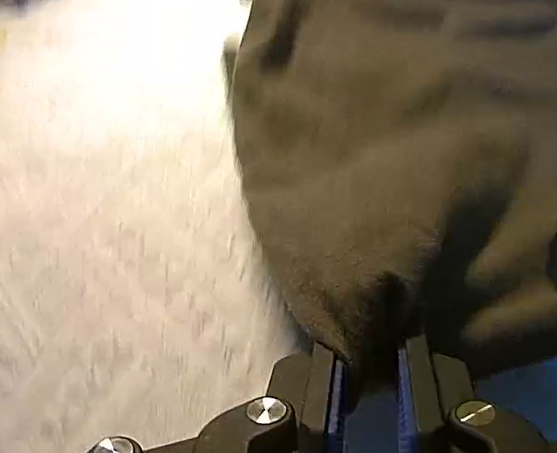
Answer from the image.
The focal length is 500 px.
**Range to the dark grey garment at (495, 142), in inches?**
Approximately 8.4 in.

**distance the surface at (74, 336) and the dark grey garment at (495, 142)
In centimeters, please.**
Approximately 20.2 cm.

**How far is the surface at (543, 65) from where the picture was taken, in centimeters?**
Approximately 28.1 cm.

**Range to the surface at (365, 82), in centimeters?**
Approximately 23.7 cm.

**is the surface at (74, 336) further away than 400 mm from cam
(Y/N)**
N.

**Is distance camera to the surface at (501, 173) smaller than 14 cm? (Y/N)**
N.

